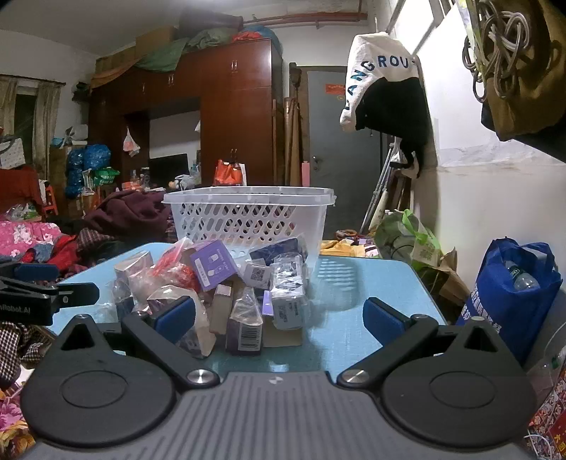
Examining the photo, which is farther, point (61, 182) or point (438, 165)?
point (61, 182)

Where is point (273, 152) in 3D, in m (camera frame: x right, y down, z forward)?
(-0.071, -0.792, 2.413)

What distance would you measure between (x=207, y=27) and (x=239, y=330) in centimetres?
327.0

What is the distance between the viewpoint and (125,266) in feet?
1.118

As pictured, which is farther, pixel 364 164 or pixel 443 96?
pixel 364 164

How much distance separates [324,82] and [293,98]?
0.409 metres

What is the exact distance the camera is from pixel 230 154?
2489 millimetres

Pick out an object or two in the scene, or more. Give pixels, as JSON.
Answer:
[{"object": "green bag", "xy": [410, 241]}, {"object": "blue bag", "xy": [512, 294]}]

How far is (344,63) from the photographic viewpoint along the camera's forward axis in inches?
97.72

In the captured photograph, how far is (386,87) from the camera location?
111.1cm

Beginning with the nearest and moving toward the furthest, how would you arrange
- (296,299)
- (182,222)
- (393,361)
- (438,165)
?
1. (393,361)
2. (296,299)
3. (182,222)
4. (438,165)

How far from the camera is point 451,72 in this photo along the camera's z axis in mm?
758

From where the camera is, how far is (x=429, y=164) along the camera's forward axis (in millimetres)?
1160

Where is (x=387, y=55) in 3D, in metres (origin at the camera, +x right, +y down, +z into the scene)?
(0.582, -0.985, 1.097)

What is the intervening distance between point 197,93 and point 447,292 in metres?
2.769

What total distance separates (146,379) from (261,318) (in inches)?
6.69

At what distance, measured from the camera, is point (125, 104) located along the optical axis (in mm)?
2568

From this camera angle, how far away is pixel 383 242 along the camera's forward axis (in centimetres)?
100.2
